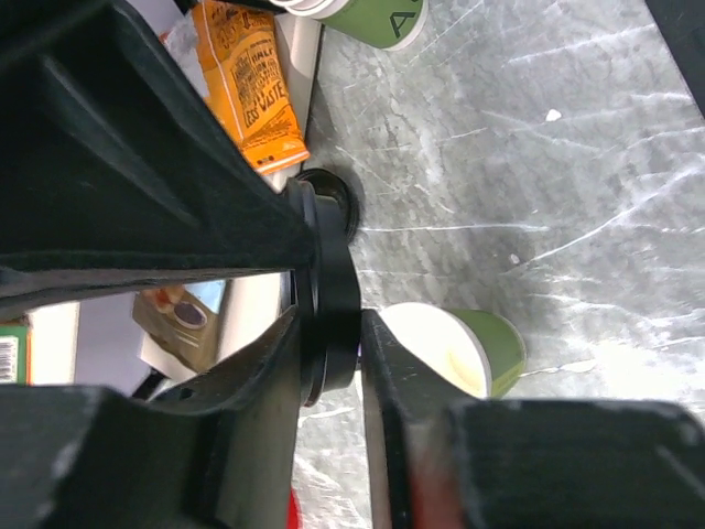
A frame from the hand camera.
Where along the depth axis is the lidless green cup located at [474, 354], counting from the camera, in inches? The depth is 9.3 in.
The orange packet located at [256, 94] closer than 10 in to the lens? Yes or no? no
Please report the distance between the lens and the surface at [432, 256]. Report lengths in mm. That's 371 mm.
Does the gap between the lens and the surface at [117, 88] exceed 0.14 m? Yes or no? no
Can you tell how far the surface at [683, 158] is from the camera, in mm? The camera is 262 mm from the surface at [683, 158].
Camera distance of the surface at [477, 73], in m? Maybe 0.345 m.
